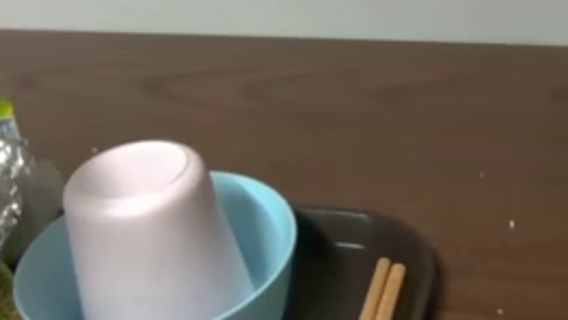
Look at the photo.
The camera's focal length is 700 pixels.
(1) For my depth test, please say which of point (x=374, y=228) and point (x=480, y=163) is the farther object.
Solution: Point (x=480, y=163), I'd say.
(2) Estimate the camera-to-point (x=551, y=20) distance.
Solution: Roughly 55.8 cm.
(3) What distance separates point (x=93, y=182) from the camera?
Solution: Around 30.5 cm.
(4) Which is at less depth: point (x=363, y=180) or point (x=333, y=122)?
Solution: Going with point (x=363, y=180).
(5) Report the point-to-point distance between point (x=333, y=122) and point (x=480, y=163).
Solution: It comes to 11.8 cm.
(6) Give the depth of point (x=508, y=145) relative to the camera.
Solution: 45.2 cm.
